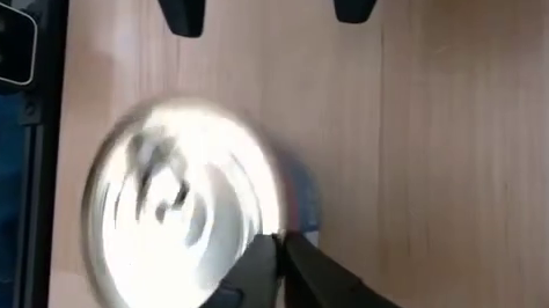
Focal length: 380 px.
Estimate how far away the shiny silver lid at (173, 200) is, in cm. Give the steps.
True span ≈ 7.4 cm
Edge pixels: (90, 278), (249, 129)
Apparent span = √((249 − 90)² + (278 − 129)²) = 218 px
Depth = focal length × true span / apparent span = 380 × 7.4 / 218 = 12.9 cm
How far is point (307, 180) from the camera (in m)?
0.132
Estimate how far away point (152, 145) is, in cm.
12.9
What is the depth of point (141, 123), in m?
0.132
